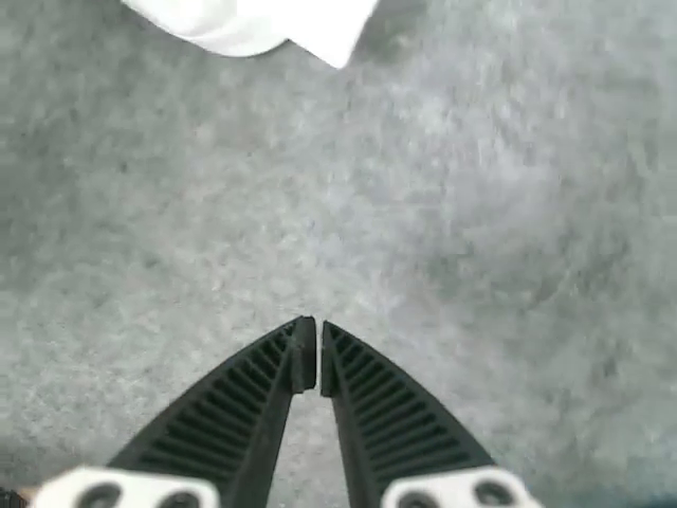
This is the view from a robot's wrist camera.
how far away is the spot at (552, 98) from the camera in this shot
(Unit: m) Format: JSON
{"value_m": 0.174}
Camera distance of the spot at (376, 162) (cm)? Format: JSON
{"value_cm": 17.8}
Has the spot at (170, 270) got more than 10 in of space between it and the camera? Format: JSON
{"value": false}
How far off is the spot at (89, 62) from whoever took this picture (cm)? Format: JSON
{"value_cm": 16.3}
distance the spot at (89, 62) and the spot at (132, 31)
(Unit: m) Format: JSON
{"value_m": 0.019}
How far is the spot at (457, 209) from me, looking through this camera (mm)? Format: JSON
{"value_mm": 185}
